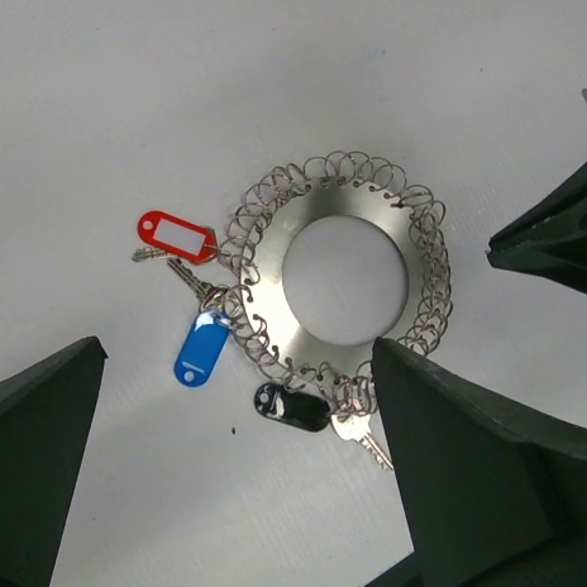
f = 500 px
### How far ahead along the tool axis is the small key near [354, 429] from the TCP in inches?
About 1.8 inches, forward only.

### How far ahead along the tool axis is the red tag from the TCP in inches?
About 5.4 inches, forward only.

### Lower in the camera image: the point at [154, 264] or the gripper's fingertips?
The gripper's fingertips are lower in the camera image.

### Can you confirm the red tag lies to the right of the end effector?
nope

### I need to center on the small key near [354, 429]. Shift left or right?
Easy: right.

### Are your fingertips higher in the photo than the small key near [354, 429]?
Yep.

